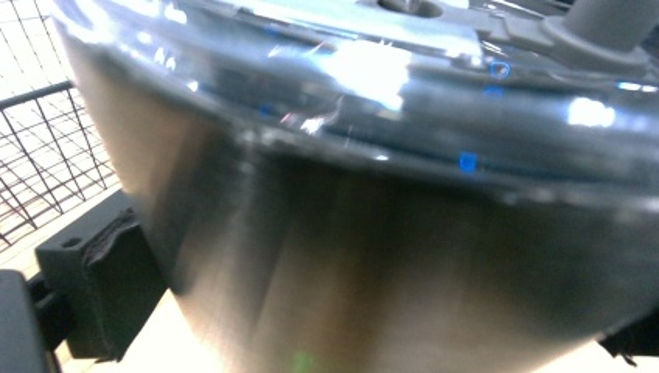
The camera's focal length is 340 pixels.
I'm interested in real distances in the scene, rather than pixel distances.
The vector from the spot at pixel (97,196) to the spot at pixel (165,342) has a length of 11 cm.
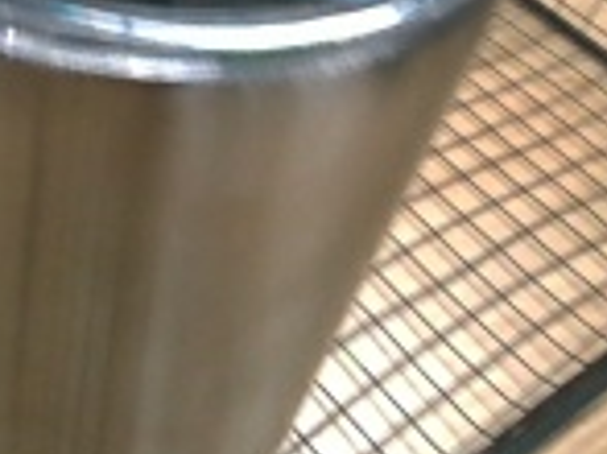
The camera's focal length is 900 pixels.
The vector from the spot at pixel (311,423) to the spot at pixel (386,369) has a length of 3 cm.
